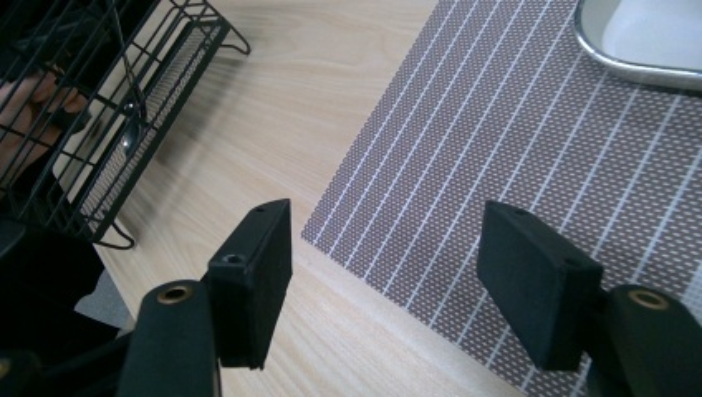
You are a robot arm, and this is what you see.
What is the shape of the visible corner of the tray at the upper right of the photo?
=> The visible corner of the tray is rounded.
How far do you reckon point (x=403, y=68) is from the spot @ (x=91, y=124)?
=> Going straight from point (x=403, y=68) to the spot @ (x=91, y=124) covers 44.6 centimeters.
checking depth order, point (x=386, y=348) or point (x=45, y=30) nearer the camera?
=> Comparing how far point (x=386, y=348) and point (x=45, y=30) are from the camera, the nearer is point (x=386, y=348).
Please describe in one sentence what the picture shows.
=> The picture shows a dark two-jawed gripper above a light wooden surface, with a striped woven mat, part of a metal-rimmed tray and a wire rack nearby.
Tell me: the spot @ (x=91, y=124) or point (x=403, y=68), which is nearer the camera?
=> Between the spot @ (x=91, y=124) and point (x=403, y=68), the one closer to the camera is point (x=403, y=68).
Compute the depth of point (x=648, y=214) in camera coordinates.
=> Relative to the camera, point (x=648, y=214) sits at a depth of 12.1 centimeters.
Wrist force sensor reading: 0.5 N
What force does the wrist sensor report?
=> 0.5 N
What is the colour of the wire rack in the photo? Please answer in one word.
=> Black
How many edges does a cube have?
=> Twelve edges
